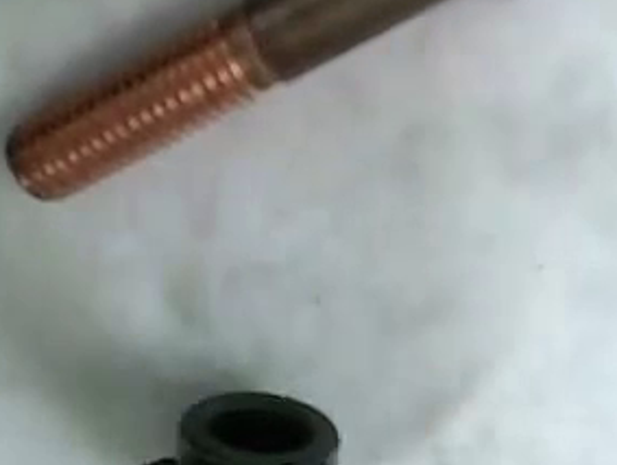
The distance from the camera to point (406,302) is 125 mm.
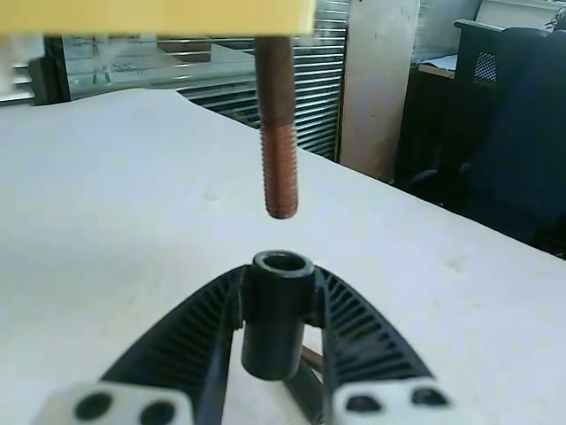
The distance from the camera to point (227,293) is 115 mm.
